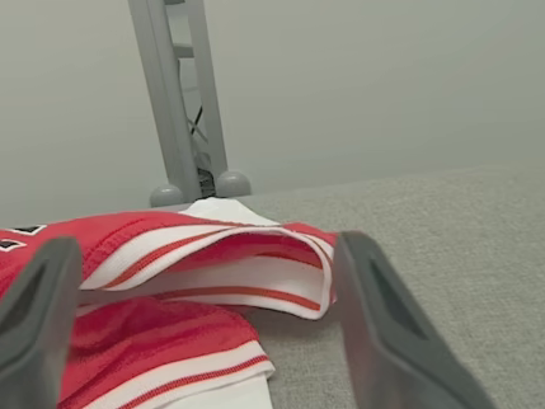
[INFO] 3D distance between point (386, 288) and point (48, 266): 5.1 centimeters
[INFO] 3D distance between point (146, 142) and point (455, 5): 33.5 centimeters
[INFO] 3D distance between point (71, 145) and point (459, 248): 45.7 centimeters
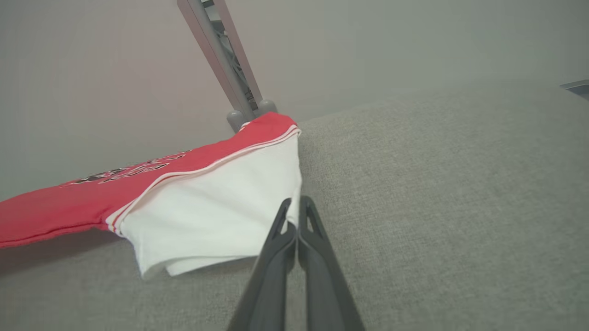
[INFO] 3D distance between point (401, 185) and point (45, 50): 57.6 centimeters
[INFO] 3D distance between point (221, 85) and point (473, 234): 46.6 centimeters
[INFO] 3D distance between point (452, 165) and point (128, 39): 49.5 centimeters
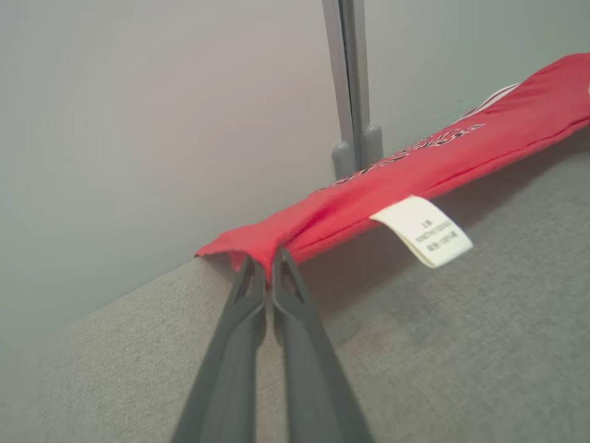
[INFO] 3D distance between point (129, 81) and point (203, 184): 17.3 centimeters
[INFO] 3D distance between point (566, 168) and point (374, 131): 39.7 centimeters
[INFO] 3D distance between point (117, 366) and point (442, 71): 69.1 centimeters
